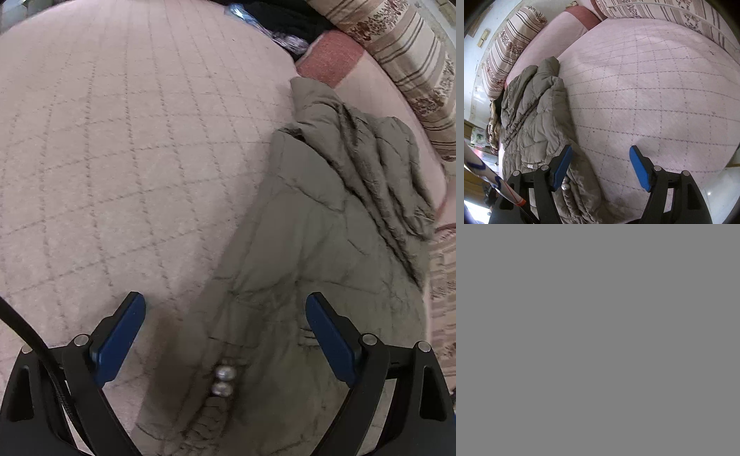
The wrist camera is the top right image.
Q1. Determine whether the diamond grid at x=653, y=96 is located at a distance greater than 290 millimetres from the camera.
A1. No.

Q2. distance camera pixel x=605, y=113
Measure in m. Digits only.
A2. 0.169

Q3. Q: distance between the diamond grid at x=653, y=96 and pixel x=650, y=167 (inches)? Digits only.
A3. 3.9

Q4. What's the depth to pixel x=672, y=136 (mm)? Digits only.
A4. 103

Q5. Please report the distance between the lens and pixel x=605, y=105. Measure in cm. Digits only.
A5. 17.6

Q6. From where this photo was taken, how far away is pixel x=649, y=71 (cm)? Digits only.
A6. 15.2

